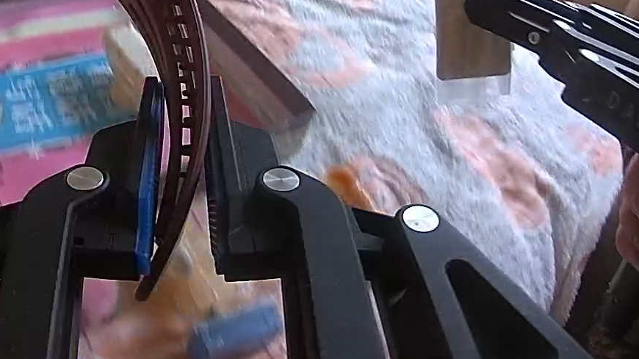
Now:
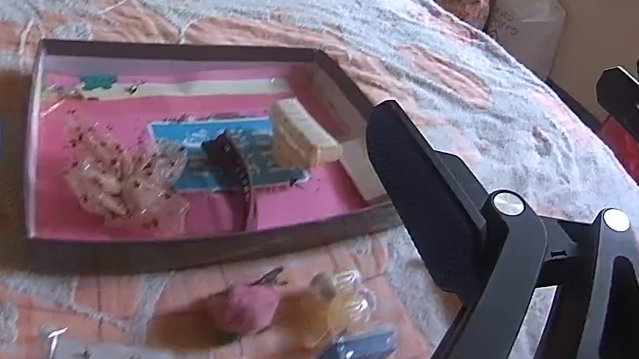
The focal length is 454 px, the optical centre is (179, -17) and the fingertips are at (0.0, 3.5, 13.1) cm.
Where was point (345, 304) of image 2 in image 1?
[204, 276]
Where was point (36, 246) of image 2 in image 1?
out of view
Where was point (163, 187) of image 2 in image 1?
out of view
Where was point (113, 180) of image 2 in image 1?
out of view
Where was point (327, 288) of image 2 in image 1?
[180, 257]
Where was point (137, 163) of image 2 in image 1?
out of view
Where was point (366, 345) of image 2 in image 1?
[240, 326]
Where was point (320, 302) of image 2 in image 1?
[175, 276]
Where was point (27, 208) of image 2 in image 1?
out of view
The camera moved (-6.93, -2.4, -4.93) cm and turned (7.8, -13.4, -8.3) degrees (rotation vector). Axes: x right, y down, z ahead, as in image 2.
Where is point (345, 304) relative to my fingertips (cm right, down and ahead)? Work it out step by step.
In image 1: (204, 276)
Lens distortion: too large to triangulate
Depth ≈ 20.8 cm
Right of the camera ≈ 10.0 cm
Down from the camera ≈ 19.3 cm
From the fingertips = (right, down, depth) - fingertips = (10.0, 19.3, 20.8) - (0.0, 3.5, 13.1) = (10.0, 15.8, 7.7) cm
Between the fingers? no
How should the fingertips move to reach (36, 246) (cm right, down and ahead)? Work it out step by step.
In image 1: out of view, so can't triangulate
Depth ≈ 21.3 cm
Right of the camera ≈ -8.0 cm
Down from the camera ≈ 14.7 cm
From the fingertips = (right, down, depth) - fingertips = (-8.0, 14.7, 21.3) - (0.0, 3.5, 13.1) = (-8.0, 11.2, 8.2) cm
Between the fingers? no
